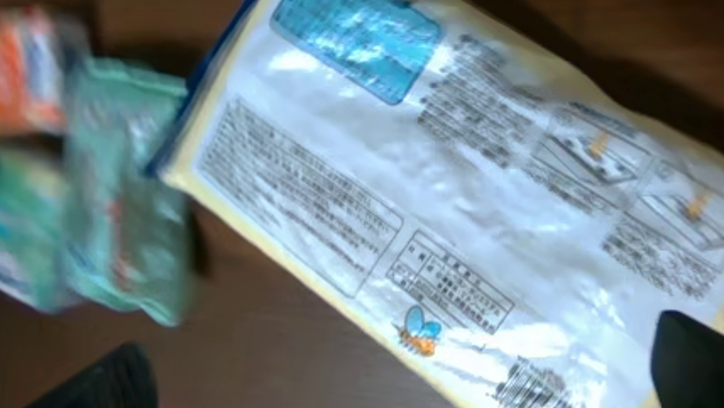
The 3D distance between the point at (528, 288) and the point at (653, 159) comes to 5.4 cm.
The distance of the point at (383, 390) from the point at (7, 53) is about 24.2 cm.
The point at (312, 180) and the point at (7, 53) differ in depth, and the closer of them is the point at (312, 180).
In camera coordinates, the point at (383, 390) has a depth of 24.1 cm.
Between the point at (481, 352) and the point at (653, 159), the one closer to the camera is the point at (653, 159).
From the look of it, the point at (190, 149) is 22.5 cm from the camera.
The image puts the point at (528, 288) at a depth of 17.4 cm.
